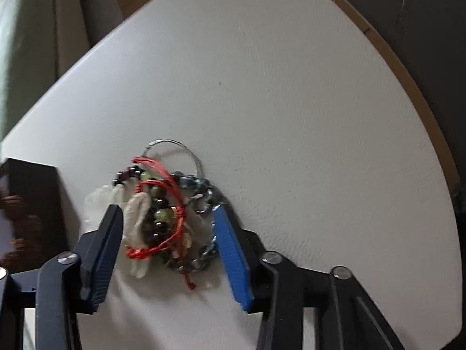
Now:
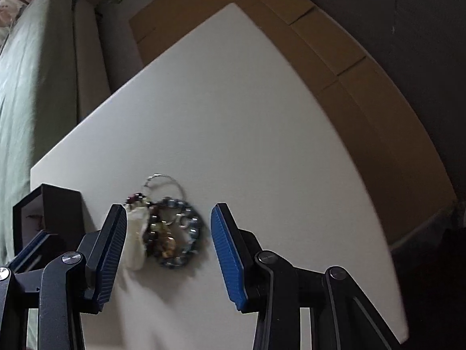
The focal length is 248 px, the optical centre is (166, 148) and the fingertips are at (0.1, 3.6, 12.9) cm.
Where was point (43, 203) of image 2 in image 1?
[9, 181]
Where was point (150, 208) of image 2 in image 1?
[153, 189]
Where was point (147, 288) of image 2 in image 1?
[142, 285]
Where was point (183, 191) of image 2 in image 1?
[201, 162]
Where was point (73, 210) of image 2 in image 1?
[46, 188]
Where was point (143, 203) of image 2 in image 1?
[141, 181]
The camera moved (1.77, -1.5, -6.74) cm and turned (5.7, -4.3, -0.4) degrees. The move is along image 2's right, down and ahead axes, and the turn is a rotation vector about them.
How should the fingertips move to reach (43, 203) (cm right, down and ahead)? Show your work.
In image 1: (9, 181)
Lens distortion: too large to triangulate
Depth by eye ≈ 25.5 cm
Right of the camera ≈ -14.1 cm
Down from the camera ≈ 6.4 cm
From the fingertips = (right, down, depth) - fingertips = (-14.1, 6.4, 25.5) - (0.1, 3.6, 12.9) = (-14.2, 2.8, 12.6) cm
Between the fingers? no
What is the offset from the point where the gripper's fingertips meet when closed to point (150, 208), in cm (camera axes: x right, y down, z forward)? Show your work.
In image 1: (153, 189)
Lens distortion: small
With the camera's turn undone = (153, 189) rotated by (-5.7, 4.3, 0.4) degrees = (171, 215)
Disparity in x = 171 - 150 = 21 px
Pixels from centre = 171 - 166 = 5 px
Depth = (focal length * move right - pixels from centre * move ahead) / disparity = (248 * 1.77 - 5 * (-6.74)) / 21 = (438.96 - (-33.7)) / 21 = 472.66 / 21 = 22.5 cm
Right of the camera ≈ -1.5 cm
Down from the camera ≈ 5.6 cm
From the fingertips = (right, down, depth) - fingertips = (-1.5, 5.6, 22.5) - (0.1, 3.6, 12.9) = (-1.6, 2.0, 9.6) cm
Between the fingers? no
